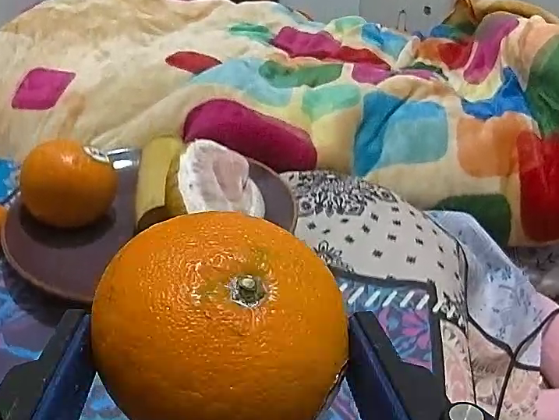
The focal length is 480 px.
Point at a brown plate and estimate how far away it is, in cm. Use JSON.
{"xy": [63, 261], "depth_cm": 28.8}
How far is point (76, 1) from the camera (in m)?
0.85
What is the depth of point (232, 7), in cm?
100.1
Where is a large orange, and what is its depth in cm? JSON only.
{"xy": [219, 325], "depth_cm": 9.5}
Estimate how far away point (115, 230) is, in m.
0.32
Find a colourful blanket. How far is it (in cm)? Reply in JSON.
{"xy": [518, 120], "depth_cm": 52.6}
